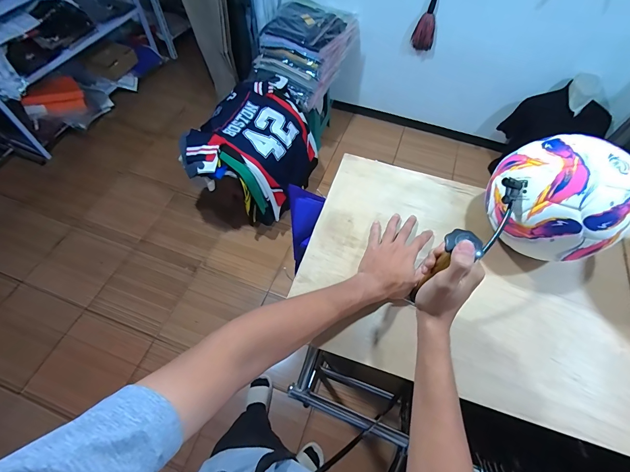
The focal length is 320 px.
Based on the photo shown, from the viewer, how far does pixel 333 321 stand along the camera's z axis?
1.471 ft

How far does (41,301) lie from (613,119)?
116.90 inches

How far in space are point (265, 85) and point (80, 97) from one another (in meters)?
1.290

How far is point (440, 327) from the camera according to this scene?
39.7cm

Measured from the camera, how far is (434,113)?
2008 mm

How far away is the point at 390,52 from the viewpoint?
1.858m

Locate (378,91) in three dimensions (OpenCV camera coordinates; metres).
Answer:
(0.400, -0.914, 2.012)

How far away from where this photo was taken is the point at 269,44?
1640mm

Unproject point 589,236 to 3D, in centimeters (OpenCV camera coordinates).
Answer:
(39.6, 0.1, 45.9)

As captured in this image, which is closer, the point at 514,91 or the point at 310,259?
the point at 310,259

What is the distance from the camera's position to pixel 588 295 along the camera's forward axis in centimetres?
54.8

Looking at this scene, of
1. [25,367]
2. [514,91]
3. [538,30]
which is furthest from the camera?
[514,91]

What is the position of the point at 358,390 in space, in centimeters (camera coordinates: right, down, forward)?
(18.7, 65.9, 136.4)

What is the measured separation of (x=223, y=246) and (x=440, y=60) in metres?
1.610

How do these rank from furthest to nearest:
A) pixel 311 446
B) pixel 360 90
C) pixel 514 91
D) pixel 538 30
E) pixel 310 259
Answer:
pixel 360 90 → pixel 514 91 → pixel 538 30 → pixel 311 446 → pixel 310 259

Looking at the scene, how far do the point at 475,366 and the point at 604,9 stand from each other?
6.040ft

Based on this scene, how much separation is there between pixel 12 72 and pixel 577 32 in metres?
2.717

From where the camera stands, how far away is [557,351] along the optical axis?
1.625 feet

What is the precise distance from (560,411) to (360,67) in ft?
6.463

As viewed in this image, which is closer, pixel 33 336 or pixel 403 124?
pixel 33 336

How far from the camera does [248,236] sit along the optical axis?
1.792 metres

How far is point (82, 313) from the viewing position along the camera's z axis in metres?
1.527
